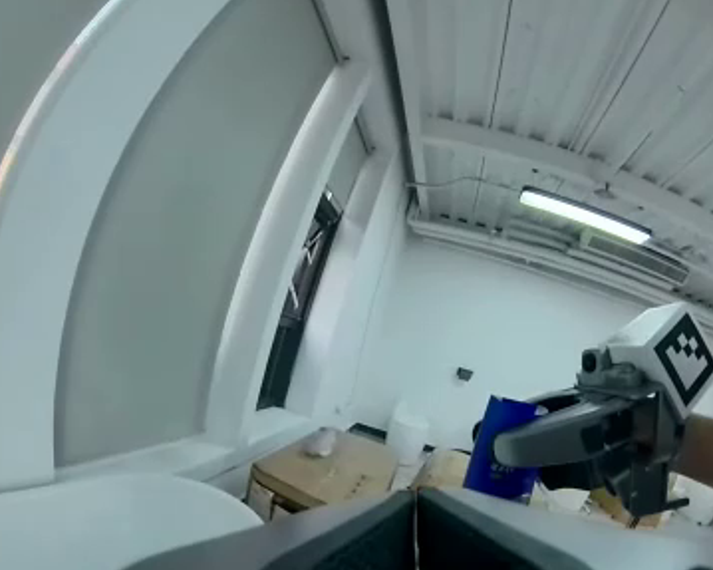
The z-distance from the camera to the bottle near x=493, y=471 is 0.16 metres.
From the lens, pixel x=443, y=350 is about 3.32 metres away.
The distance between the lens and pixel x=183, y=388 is 1.19 metres.
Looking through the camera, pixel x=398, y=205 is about 2.95 metres away.
